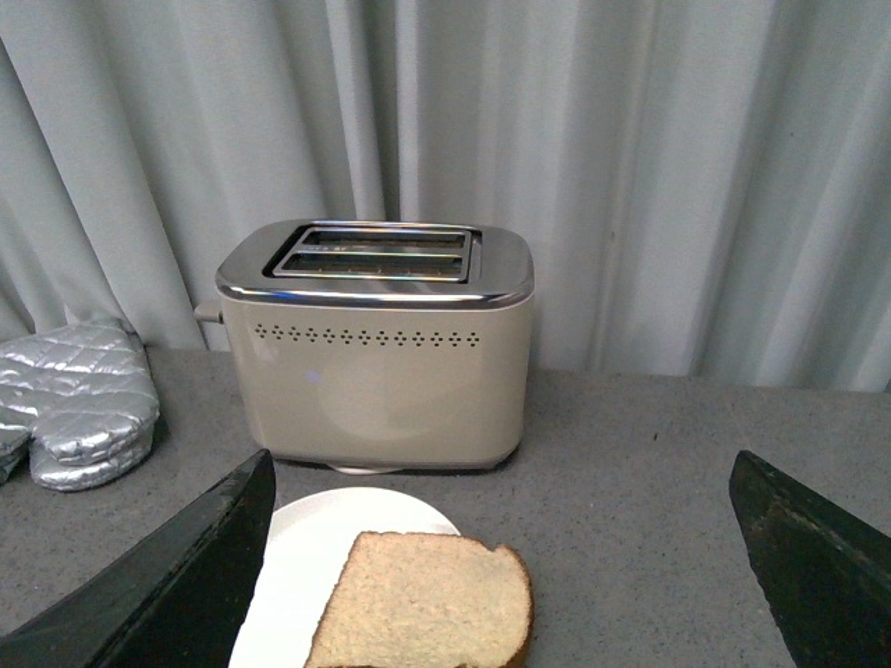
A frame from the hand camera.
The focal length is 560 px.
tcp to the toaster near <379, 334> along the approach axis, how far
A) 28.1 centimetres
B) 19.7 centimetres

A

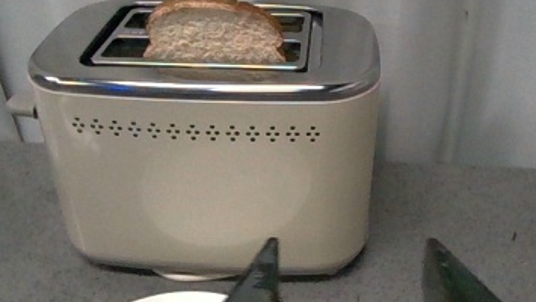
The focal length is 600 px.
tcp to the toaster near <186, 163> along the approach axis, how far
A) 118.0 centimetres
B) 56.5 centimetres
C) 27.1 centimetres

C

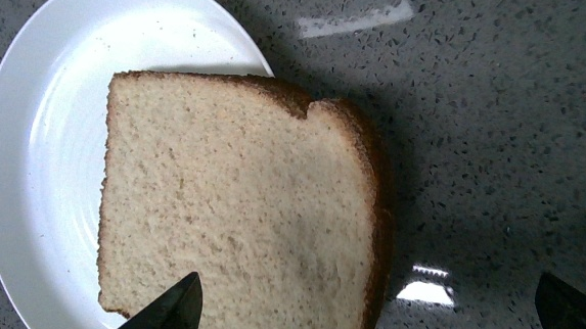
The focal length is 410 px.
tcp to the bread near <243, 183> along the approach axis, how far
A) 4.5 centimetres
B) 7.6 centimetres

A

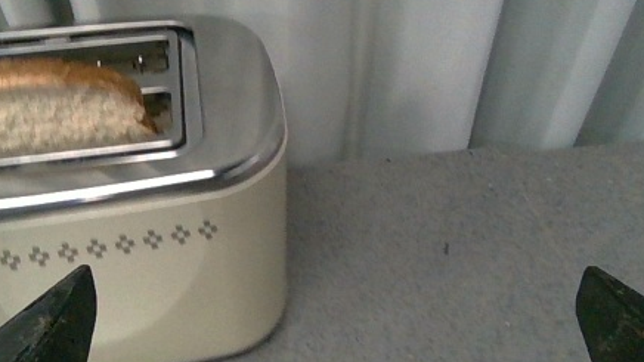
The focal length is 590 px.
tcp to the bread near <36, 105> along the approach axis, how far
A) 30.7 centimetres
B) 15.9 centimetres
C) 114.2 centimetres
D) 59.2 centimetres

B

